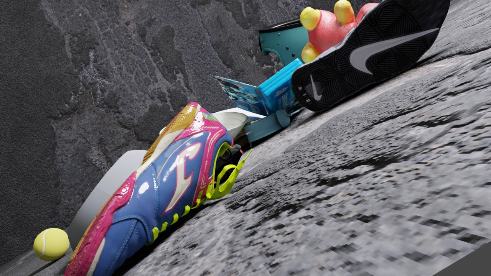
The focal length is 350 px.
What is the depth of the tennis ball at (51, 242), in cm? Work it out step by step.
Edge pixels: (33, 245), (69, 244)
Physical size ≈ 7.5 cm
Size in pixels = sqrt((69 - 33)^2 + (245 - 244)^2) = 36 px
Depth = focal length * physical size / size in pixels = 350 * 7.5 / 36 = 72.9 cm
